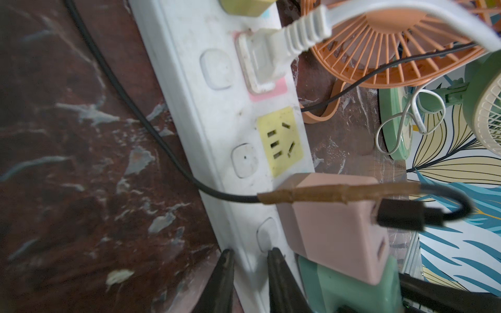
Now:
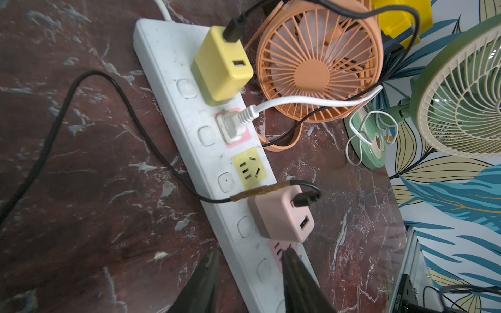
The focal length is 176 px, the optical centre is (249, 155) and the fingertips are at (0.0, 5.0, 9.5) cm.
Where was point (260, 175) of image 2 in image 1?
[294, 154]
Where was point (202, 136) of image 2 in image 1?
[210, 69]
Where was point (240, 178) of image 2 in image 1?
[266, 156]
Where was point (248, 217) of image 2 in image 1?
[273, 219]
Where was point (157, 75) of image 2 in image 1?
out of view
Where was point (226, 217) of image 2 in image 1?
[241, 222]
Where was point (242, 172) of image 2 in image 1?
[270, 145]
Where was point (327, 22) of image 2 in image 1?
out of view
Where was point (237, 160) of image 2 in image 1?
[264, 125]
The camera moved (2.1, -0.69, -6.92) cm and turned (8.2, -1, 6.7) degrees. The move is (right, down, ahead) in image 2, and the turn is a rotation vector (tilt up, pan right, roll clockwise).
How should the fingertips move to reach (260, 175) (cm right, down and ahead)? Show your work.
Same point in image 1: (294, 154)
Lens distortion: small
Corrected for the turn = (294, 154) rotated by (-8.2, 1, -6.7) degrees = (299, 174)
Disparity in x = 299 - 260 = 39 px
Pixels from centre = 299 - 249 = 50 px
Depth = (focal length × move right - pixels from centre × move ahead) / disparity = (176 × 2.1 - 50 × (-6.92)) / 39 = (369.6 - (-346)) / 39 = 715.6 / 39 = 18.3 cm
Right of the camera = (x - centre x) × depth / focal length = (260 - 249) × 18.3 / 176 = 1.1 cm
Down from the camera = (y - centre y) × depth / focal length = (175 - 155) × 18.3 / 176 = 2.1 cm
Offset = (right, down, depth) - fingertips = (1.1, 2.1, 18.3) - (0.0, 5.0, 9.5) = (1.1, -2.9, 8.8) cm
Between the fingers? no
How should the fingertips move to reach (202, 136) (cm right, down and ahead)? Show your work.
Same point in image 1: (210, 69)
Lens distortion: small
Corrected for the turn = (210, 69) rotated by (-8.2, 1, -6.7) degrees = (207, 103)
Disparity in y = 103 - 136 = -33 px
Pixels from centre = 103 - 155 = -52 px
Depth = (focal length × move down - pixels from centre × move ahead) / disparity = (176 × (-0.69) - (-52) × (-6.92)) / (-33) = (-121.44 - 359.84) / (-33) = -481.28 / (-33) = 14.6 cm
Right of the camera = (x - centre x) × depth / focal length = (202 - 249) × 14.6 / 176 = -3.9 cm
Down from the camera = (y - centre y) × depth / focal length = (136 - 155) × 14.6 / 176 = -1.6 cm
Offset = (right, down, depth) - fingertips = (-3.9, -1.6, 14.6) - (0.0, 5.0, 9.5) = (-3.9, -6.6, 5.1) cm
Between the fingers? no
